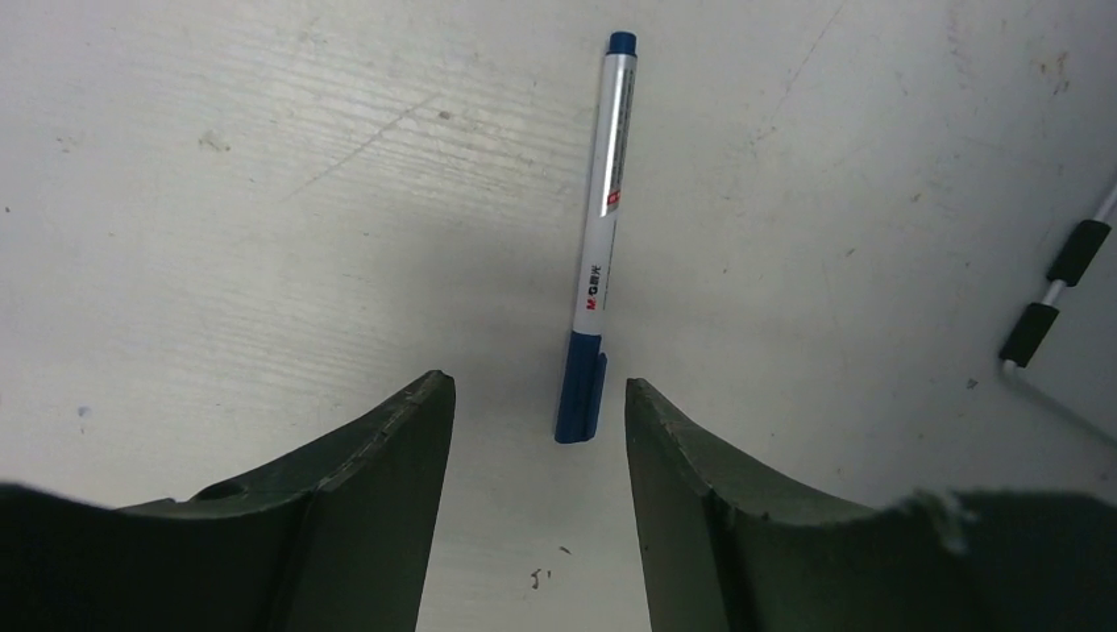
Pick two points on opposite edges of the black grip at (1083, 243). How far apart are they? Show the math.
Real span ≈ 2.7 cm
Edge pixels: (1061, 279), (1097, 221)
Span in the image = √((1097 − 1061)² + (279 − 221)²) = 68 px
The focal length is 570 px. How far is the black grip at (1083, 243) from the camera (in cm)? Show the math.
Distance = focal length × real span / span in the image = 570 × 2.7 / 68 = 22.6 cm
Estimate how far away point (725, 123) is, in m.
0.203
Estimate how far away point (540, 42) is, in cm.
18.8
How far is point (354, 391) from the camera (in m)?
0.199
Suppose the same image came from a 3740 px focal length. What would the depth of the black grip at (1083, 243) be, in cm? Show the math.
Distance = focal length × real span / span in the image = 3740 × 2.7 / 68 = 148.5 cm
